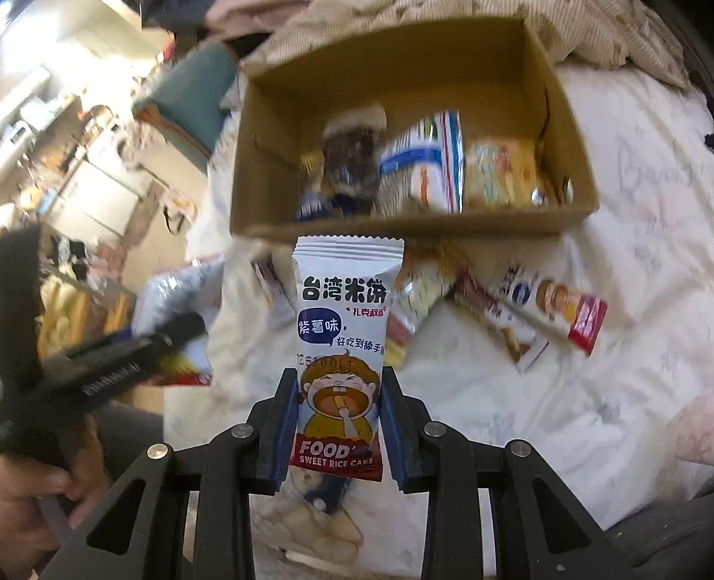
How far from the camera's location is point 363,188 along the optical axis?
0.237 metres

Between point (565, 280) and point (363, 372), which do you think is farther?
point (565, 280)

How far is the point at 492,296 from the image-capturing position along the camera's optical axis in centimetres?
20.8

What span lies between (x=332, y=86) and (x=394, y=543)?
43.4cm

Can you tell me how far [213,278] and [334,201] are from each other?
0.384ft

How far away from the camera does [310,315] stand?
4.02 inches

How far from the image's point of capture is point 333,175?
9.85 inches

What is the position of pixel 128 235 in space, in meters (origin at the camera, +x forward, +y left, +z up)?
(1.884, 1.943, 0.500)

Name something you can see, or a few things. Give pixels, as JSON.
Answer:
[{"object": "cardboard box", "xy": [580, 146]}]

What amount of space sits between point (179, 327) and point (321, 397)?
133 millimetres

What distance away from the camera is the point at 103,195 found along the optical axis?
1686mm

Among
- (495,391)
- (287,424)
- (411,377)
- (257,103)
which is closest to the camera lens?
(287,424)

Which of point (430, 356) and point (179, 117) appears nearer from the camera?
point (430, 356)

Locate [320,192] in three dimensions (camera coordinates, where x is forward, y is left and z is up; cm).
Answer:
(24.9, 3.2, 8.8)

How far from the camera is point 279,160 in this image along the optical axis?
29.6cm

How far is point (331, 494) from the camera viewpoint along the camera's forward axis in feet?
0.609

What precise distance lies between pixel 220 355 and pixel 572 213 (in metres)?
0.351

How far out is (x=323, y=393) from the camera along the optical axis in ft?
0.333
